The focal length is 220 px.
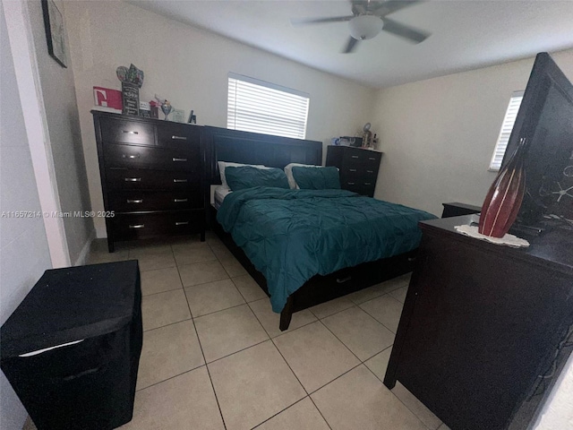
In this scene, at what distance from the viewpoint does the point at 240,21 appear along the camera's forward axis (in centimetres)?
227

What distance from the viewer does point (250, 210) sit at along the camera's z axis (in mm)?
1750

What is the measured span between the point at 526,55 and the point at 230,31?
10.8 feet

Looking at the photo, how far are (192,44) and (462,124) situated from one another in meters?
3.59

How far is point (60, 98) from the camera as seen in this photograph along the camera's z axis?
1.74m

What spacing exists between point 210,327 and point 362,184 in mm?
3343

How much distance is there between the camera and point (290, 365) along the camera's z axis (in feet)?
4.07

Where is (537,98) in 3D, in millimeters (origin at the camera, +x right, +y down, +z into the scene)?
(830, -386, 724)

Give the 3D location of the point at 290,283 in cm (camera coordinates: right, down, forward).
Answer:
(2, 41, 130)

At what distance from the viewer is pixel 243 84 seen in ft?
9.66

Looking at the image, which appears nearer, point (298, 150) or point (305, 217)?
point (305, 217)

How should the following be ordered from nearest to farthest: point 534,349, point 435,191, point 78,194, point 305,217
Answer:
point 534,349 → point 305,217 → point 78,194 → point 435,191

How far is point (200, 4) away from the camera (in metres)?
2.05

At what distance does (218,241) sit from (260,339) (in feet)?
5.34

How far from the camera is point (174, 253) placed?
2375 millimetres

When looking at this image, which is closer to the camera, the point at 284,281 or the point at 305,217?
the point at 284,281

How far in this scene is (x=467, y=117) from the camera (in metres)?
2.94

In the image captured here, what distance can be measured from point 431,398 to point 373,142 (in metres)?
3.87

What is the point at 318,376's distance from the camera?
46.9 inches

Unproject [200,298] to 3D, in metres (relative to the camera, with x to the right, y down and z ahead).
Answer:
(-0.67, 0.65, 1.71)

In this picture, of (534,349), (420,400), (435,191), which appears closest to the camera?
(534,349)

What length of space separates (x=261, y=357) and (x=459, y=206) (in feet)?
9.63

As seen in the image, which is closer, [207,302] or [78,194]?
[207,302]
